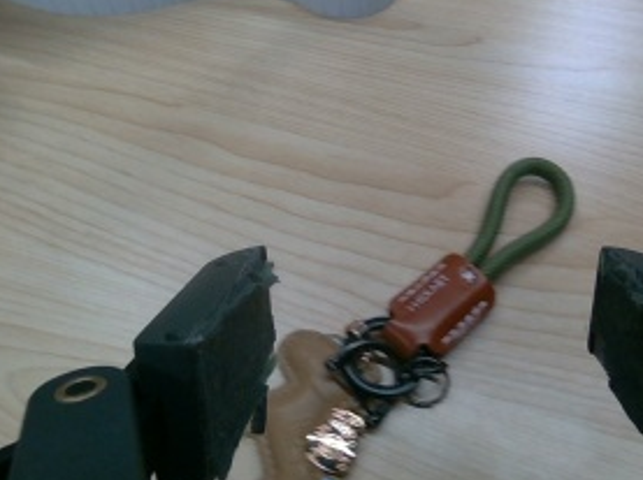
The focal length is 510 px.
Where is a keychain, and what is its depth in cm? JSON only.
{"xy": [356, 374], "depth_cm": 15.7}
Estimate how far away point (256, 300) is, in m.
0.087
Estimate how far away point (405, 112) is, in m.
0.231
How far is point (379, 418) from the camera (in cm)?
15.6
